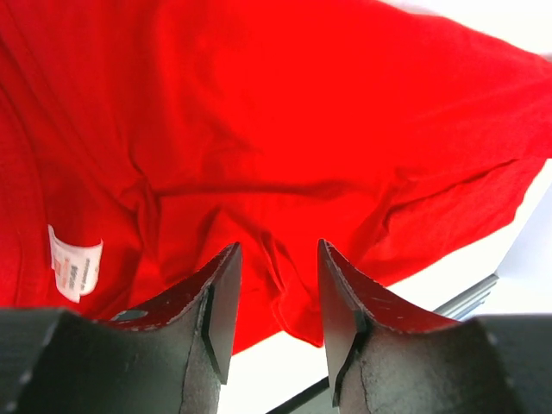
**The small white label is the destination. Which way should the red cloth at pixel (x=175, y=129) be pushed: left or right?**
Left

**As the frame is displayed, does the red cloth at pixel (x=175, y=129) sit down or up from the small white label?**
Up

